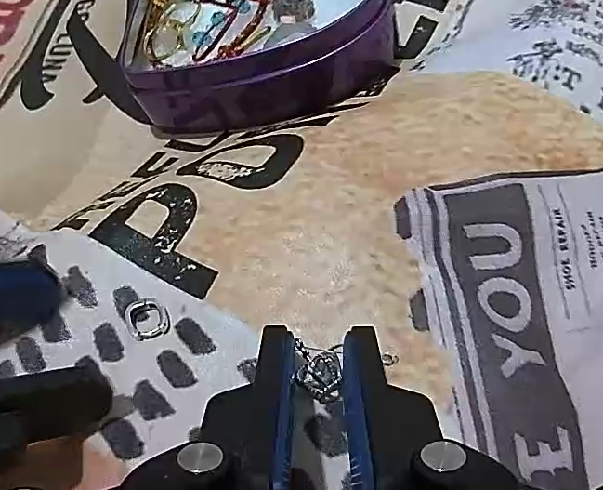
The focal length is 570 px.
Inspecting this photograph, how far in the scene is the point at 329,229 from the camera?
146mm

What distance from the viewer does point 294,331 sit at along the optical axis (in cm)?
13.3

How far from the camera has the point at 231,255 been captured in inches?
5.74

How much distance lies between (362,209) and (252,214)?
2.9 centimetres

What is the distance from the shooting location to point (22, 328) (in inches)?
5.49

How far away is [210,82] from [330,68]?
0.041 metres

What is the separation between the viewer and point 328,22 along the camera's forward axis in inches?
7.35

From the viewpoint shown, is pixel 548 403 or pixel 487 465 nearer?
pixel 487 465

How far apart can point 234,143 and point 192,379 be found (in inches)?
3.45

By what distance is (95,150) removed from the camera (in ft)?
0.693

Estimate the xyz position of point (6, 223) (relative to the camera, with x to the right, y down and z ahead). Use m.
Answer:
(-0.102, -0.006, 0.181)

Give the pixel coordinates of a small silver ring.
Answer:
(146,318)

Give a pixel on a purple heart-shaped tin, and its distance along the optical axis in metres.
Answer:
[271, 93], 0.190 metres

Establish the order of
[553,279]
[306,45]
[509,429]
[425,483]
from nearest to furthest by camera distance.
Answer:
[425,483] → [509,429] → [553,279] → [306,45]

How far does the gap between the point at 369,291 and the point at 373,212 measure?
0.075 feet

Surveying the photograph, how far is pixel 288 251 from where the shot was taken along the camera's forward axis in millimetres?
144

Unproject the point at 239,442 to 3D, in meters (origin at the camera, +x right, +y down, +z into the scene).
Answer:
(-0.010, 0.031, 0.087)

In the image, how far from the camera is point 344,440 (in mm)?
118

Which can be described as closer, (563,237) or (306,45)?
(563,237)
